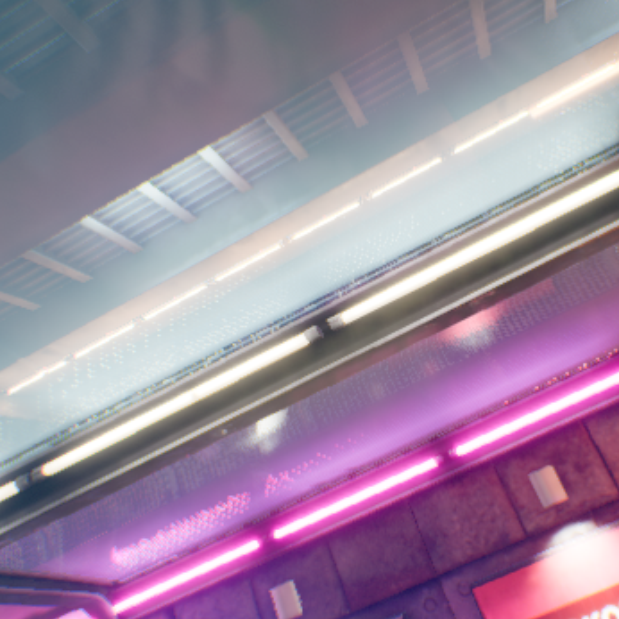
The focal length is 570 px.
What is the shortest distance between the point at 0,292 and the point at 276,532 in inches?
501

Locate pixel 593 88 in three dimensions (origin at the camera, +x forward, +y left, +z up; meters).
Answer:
(14.29, -7.54, 5.84)

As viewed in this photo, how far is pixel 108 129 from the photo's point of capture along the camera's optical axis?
1117 cm

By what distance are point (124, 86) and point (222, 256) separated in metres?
5.95

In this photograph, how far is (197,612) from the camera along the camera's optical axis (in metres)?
7.96

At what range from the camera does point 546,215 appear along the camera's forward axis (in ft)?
10.6

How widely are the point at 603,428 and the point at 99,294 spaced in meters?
14.0

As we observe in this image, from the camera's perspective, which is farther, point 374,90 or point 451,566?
point 374,90

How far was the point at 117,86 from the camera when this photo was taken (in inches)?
418

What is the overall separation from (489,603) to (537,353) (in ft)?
10.1

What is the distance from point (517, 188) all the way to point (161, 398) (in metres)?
28.8

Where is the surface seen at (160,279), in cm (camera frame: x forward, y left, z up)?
(1616, 386, 78)

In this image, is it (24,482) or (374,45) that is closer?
(24,482)

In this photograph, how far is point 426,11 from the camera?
424 inches

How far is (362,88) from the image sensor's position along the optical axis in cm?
1426

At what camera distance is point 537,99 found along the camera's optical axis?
14.0 metres

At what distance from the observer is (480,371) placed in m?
7.32

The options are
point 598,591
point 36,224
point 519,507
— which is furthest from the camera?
point 36,224

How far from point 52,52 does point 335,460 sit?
9.15 meters

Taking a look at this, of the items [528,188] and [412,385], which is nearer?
[412,385]

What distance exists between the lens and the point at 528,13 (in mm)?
13441

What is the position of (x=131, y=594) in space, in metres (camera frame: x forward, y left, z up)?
(7.39, 2.12, -3.52)

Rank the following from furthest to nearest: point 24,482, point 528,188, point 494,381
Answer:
point 528,188 → point 494,381 → point 24,482
